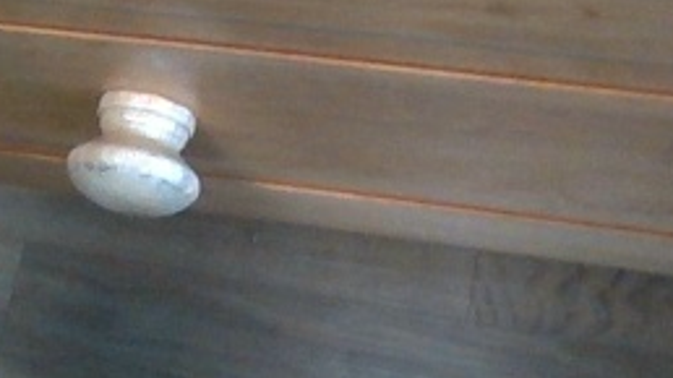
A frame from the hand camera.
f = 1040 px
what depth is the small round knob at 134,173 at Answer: Somewhere near 18.7 cm.
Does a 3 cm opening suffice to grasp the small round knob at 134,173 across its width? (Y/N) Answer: Y
